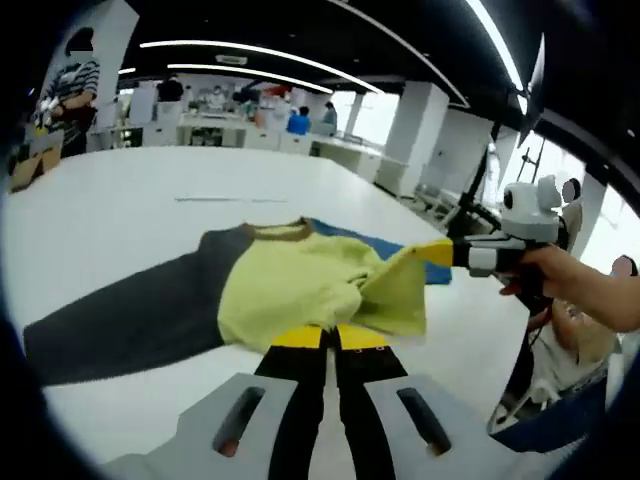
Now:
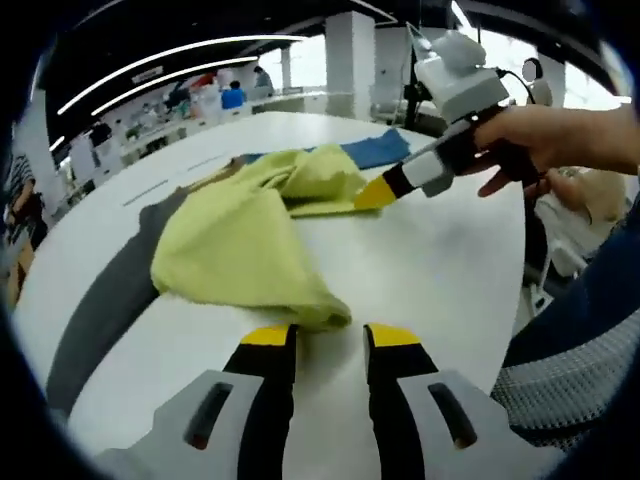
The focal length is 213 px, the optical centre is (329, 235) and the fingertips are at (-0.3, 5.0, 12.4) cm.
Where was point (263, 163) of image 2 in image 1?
[334, 244]
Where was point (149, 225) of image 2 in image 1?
[211, 252]
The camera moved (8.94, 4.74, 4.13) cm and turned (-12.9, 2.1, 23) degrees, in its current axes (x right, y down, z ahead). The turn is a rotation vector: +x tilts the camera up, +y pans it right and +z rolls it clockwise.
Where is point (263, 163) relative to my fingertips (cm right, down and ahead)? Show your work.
Same point in image 1: (334, 244)
Lens distortion: too large to triangulate
Depth ≈ 31.1 cm
Right of the camera ≈ -10.3 cm
Down from the camera ≈ -11.3 cm
Offset = (right, down, depth) − fingertips = (-10.3, -11.3, 31.1) − (-0.3, 5.0, 12.4) = (-10.0, -16.3, 18.7) cm
Would the fingertips close on that exact spot? no
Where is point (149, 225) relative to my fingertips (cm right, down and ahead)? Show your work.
Same point in image 1: (211, 252)
Lens distortion: too large to triangulate
Depth ≈ 20.6 cm
Right of the camera ≈ -23.7 cm
Down from the camera ≈ -1.3 cm
Offset = (right, down, depth) − fingertips = (-23.7, -1.3, 20.6) − (-0.3, 5.0, 12.4) = (-23.4, -6.3, 8.2) cm
Would the fingertips close on that exact spot? no
